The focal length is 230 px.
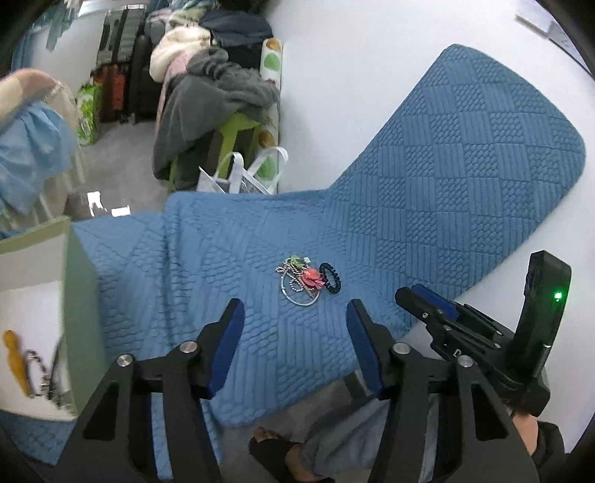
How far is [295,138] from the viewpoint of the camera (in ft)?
2.557

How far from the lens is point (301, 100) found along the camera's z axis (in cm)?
71.4

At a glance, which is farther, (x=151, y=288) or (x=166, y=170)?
(x=166, y=170)

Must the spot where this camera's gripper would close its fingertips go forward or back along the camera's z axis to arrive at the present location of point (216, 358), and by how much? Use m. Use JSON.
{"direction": "back", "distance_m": 0.056}

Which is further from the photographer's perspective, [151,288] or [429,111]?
[429,111]

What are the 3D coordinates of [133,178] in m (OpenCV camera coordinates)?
(-0.751, -0.314, 0.839)

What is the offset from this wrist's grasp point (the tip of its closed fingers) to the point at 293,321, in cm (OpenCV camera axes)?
(-0.2, 6.8, 16.9)

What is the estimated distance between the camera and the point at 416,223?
0.371 metres

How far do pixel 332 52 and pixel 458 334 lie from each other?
2.670 feet

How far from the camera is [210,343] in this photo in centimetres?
8.0

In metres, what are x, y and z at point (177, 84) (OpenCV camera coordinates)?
(-0.407, -0.562, 0.573)

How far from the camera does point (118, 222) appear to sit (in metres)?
0.269

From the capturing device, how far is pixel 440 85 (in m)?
0.286

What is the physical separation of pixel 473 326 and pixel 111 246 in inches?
17.30

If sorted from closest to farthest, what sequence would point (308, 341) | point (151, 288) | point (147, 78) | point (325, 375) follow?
1. point (151, 288)
2. point (325, 375)
3. point (308, 341)
4. point (147, 78)

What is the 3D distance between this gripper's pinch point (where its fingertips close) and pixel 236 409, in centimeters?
16.8

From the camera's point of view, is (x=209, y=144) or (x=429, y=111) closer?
(x=429, y=111)

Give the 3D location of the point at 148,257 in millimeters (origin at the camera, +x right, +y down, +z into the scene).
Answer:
(-195, 16, 261)

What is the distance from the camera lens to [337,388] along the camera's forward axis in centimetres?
64.8

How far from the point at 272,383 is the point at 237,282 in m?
0.140

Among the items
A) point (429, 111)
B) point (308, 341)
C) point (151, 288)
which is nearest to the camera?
point (151, 288)

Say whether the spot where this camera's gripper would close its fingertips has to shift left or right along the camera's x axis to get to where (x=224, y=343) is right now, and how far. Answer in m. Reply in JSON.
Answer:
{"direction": "left", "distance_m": 0.029}

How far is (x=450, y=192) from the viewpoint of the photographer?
1.034ft

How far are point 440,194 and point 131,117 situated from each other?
1.673m

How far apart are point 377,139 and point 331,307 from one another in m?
0.340

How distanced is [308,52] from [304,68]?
0.079m

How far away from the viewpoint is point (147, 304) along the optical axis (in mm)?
226
